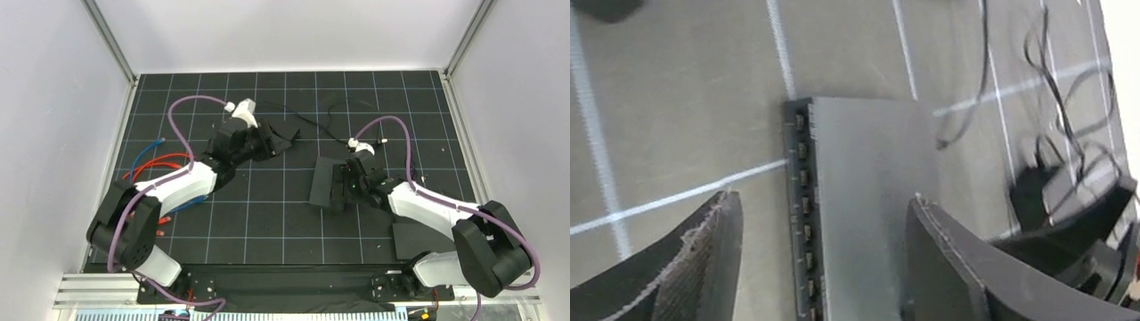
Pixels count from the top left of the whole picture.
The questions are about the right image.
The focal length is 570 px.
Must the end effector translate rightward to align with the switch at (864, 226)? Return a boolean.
true
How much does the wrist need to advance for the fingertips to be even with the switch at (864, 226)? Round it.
about 8 centimetres
